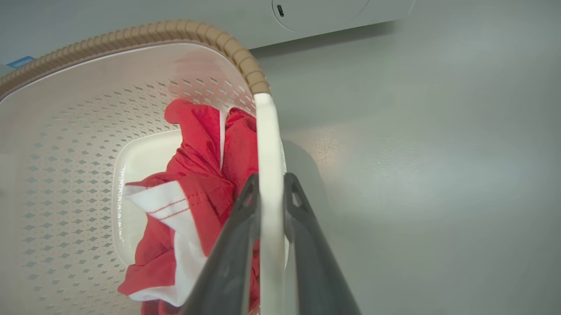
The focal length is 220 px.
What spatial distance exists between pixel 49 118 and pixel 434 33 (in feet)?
1.321

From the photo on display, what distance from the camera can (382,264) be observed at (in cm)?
21.8

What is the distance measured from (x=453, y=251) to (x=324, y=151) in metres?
0.162

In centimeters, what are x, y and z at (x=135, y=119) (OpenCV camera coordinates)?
(-15.9, -6.0, 23.6)

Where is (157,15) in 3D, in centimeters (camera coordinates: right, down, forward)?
(-13.5, -17.5, 23.2)

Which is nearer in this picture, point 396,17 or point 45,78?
point 45,78

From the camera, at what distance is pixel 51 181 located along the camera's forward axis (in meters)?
0.215

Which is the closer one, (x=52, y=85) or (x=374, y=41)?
(x=52, y=85)

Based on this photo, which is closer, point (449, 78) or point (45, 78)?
point (45, 78)

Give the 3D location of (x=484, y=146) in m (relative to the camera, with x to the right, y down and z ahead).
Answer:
(0.202, -0.027, 0.207)

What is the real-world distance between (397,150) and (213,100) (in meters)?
0.192

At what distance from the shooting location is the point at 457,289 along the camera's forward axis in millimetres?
199

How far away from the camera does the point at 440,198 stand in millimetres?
213

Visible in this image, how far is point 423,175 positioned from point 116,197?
1.175 ft

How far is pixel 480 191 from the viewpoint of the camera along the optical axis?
8.03 inches

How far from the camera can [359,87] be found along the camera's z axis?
24.6 centimetres

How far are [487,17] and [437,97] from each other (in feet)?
0.344

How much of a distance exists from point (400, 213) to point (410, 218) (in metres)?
0.010

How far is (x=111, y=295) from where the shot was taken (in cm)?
22.5

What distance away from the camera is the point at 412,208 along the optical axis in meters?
0.218

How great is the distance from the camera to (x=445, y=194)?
0.212 m
